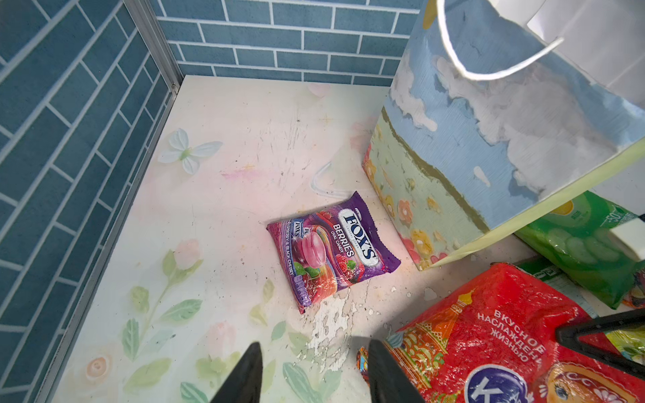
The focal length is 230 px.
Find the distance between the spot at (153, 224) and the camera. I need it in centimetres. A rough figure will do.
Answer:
Approximately 37 centimetres.
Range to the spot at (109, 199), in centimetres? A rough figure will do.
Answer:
It's roughly 41 centimetres from the lens.
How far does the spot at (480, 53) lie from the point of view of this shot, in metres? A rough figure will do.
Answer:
Approximately 0.18 metres.
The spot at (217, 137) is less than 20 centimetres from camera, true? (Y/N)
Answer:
N.
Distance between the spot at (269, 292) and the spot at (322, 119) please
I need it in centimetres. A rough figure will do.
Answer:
It comes to 35 centimetres.
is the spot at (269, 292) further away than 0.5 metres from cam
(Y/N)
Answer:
N.
